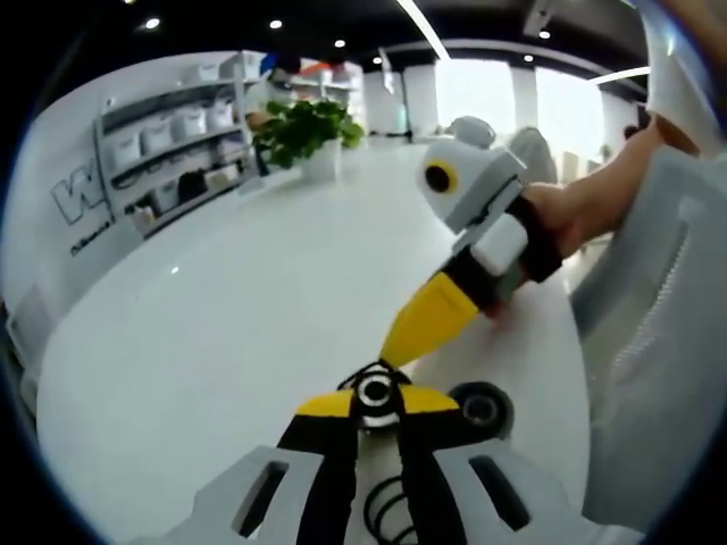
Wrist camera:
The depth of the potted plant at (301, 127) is 59.3 centimetres.
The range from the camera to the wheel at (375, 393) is 11.5 centimetres.
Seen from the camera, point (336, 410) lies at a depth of 8.5 centimetres.
